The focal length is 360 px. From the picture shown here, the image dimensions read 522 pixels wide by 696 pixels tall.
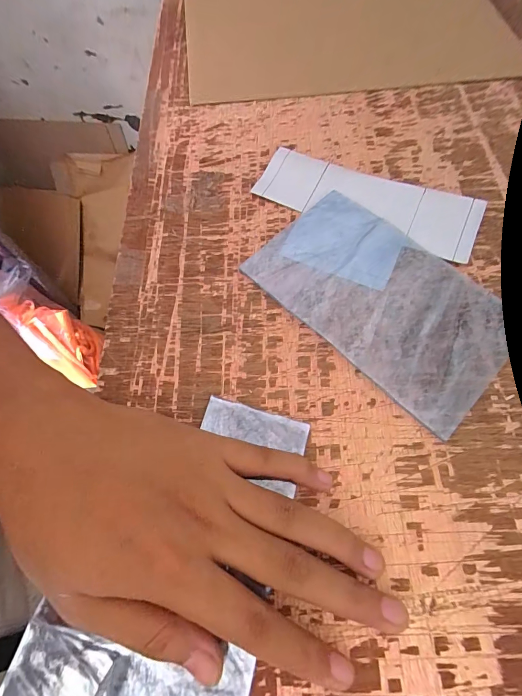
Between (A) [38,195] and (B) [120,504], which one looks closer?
(B) [120,504]

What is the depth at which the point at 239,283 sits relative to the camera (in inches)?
9.88

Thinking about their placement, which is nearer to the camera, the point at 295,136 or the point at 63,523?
the point at 63,523

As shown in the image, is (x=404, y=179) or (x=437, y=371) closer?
(x=437, y=371)

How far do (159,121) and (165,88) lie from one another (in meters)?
0.06

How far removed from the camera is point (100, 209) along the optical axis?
1151 mm

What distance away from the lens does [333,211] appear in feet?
0.90

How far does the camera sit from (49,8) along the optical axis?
2.596ft

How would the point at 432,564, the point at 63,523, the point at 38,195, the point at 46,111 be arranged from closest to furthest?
1. the point at 63,523
2. the point at 432,564
3. the point at 46,111
4. the point at 38,195

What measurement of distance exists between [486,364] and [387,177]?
0.17 meters

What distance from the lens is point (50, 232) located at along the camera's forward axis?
1206 mm

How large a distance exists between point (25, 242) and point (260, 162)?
1.23 m

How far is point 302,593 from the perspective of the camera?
0.519 feet

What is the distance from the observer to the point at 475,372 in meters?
0.22

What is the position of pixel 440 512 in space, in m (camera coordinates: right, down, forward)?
(0.095, 0.087, 0.188)

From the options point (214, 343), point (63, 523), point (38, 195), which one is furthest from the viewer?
point (38, 195)

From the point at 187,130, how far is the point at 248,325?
210mm

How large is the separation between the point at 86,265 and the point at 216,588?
50.03 inches

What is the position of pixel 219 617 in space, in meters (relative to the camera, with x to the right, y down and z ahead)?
(-0.017, 0.111, 0.146)

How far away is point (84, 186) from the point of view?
1.14 m

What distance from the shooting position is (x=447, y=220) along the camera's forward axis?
0.27 meters

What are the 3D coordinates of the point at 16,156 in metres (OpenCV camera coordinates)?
(-0.731, -0.572, 1.062)

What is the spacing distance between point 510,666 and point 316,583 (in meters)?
0.10
